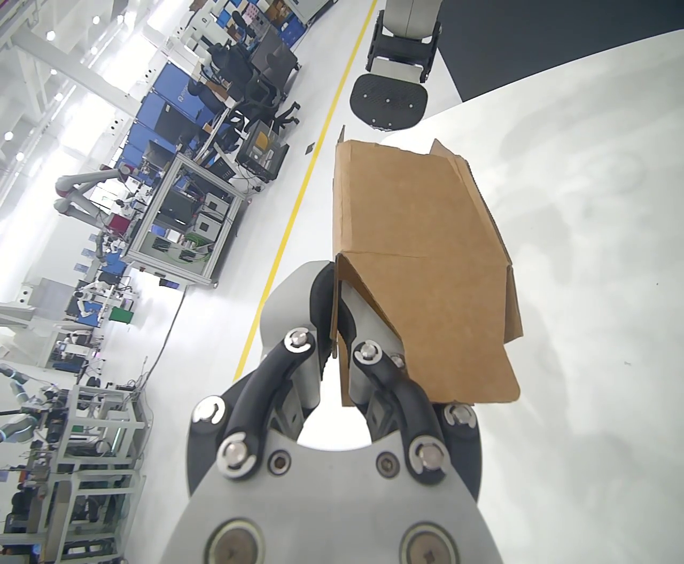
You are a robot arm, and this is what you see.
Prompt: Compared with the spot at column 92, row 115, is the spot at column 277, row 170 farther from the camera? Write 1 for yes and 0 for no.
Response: 0

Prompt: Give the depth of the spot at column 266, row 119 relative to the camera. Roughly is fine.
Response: approximately 10 feet

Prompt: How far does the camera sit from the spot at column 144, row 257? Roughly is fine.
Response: approximately 8 feet

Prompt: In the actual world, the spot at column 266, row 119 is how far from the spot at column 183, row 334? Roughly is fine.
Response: approximately 9 feet

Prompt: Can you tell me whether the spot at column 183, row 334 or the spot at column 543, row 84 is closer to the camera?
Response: the spot at column 543, row 84

